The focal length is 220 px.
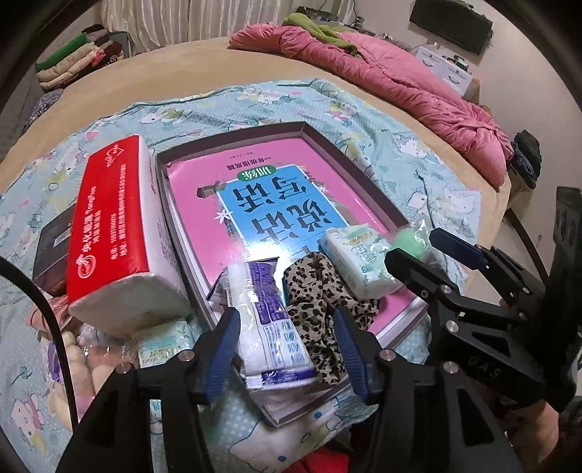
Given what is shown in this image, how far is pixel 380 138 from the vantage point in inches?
13.60

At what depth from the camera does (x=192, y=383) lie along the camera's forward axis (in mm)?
62

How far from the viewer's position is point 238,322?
0.12 meters

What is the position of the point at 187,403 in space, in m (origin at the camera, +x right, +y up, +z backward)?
(-0.030, -0.044, -0.051)

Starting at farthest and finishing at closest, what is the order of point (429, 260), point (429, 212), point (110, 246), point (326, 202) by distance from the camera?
point (429, 212) → point (326, 202) → point (429, 260) → point (110, 246)

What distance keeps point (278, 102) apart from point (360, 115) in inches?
6.71

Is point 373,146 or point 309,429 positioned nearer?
point 309,429

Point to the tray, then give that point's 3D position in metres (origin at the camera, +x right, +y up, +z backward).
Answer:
(233, 142), at (-0.075, 0.150, -0.267)

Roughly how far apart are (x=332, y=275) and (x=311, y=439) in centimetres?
14.1

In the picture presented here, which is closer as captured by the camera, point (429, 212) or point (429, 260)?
point (429, 260)

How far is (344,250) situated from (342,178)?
139mm

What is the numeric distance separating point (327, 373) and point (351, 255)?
96mm

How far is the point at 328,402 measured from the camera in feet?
0.49

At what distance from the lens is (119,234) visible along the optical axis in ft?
0.35

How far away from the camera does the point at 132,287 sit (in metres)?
0.10

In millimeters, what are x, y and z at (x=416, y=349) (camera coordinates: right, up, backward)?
(129, -96, -186)

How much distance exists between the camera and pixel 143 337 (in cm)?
13.7

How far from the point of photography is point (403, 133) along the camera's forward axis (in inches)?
15.39
